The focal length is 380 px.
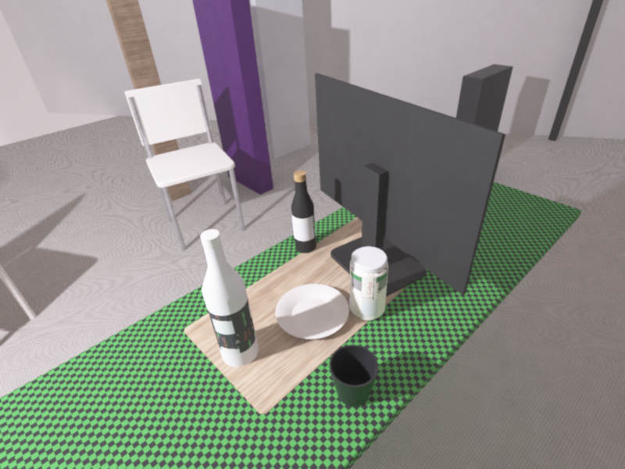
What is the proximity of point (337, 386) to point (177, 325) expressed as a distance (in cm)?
41.0

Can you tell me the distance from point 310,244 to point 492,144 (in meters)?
0.56

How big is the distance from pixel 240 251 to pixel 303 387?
1588mm

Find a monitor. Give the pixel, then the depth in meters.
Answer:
(405,180), 0.775 meters

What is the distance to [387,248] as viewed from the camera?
1028 mm

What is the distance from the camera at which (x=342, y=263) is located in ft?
3.25

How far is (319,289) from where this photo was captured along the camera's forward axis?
909 mm

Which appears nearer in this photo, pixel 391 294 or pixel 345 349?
pixel 345 349

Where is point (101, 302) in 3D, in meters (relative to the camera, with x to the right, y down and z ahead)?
(-1.091, 0.353, 1.946)

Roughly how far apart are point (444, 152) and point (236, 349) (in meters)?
0.53

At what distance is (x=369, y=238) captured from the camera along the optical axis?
927 millimetres

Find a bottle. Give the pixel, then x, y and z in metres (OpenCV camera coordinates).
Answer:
(227,305), at (-0.149, 0.124, 0.661)

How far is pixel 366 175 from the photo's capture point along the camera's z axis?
2.765 ft

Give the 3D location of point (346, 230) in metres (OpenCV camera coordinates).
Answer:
(0.101, -0.010, 1.124)

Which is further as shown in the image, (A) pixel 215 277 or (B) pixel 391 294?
(B) pixel 391 294

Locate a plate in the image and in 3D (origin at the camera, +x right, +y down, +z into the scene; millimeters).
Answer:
(312,311), at (-1, 177, 865)

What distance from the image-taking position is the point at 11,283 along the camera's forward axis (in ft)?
5.74

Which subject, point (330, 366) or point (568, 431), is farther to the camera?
point (568, 431)

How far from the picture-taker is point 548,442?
1.28 meters

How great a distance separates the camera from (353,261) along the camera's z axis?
2.530 feet
